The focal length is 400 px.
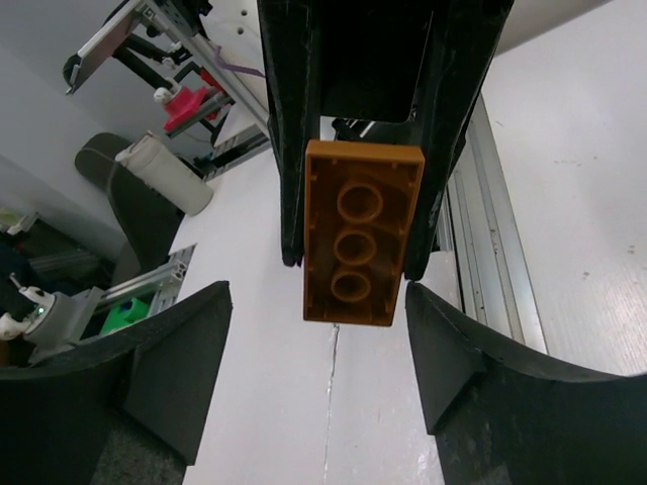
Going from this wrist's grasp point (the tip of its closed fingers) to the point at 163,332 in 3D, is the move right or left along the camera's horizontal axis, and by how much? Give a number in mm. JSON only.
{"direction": "left", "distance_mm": 34}

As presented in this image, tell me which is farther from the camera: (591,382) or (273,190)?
(273,190)

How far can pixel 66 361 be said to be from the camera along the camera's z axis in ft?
0.24

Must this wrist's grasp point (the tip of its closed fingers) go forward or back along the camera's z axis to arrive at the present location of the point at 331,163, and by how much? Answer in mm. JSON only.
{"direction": "back", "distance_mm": 43}

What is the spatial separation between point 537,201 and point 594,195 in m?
0.05

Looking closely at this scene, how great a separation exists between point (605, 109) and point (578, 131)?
3.7 cm

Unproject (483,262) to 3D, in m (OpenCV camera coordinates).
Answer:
(0.159, 0.024, 0.416)

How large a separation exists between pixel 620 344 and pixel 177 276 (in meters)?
0.70

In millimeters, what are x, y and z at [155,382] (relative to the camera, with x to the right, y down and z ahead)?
(-39, 31, 87)

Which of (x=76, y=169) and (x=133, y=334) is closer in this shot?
(x=133, y=334)

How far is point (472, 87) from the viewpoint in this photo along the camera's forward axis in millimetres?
113

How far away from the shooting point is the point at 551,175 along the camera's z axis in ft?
1.40

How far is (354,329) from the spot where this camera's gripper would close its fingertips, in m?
0.32

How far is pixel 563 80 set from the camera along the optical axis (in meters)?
0.50

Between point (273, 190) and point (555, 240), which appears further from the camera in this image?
point (273, 190)

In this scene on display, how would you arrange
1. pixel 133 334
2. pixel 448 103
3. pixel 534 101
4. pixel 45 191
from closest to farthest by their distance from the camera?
pixel 133 334
pixel 448 103
pixel 534 101
pixel 45 191

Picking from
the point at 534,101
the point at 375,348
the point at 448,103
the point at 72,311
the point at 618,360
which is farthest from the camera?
the point at 72,311

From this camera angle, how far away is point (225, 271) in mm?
690

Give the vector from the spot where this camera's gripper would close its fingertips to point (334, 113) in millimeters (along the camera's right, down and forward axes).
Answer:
(7, -73, 20)

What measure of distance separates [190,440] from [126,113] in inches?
100.30

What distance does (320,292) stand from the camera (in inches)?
5.40

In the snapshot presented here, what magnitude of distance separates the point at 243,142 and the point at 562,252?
793mm

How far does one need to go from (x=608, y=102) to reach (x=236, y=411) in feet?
1.85

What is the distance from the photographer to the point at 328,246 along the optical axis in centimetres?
12.5

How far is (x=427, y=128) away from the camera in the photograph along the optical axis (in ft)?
0.38

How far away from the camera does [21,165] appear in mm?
1962

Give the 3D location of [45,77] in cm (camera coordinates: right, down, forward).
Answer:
(-147.9, -83.9, 202.5)
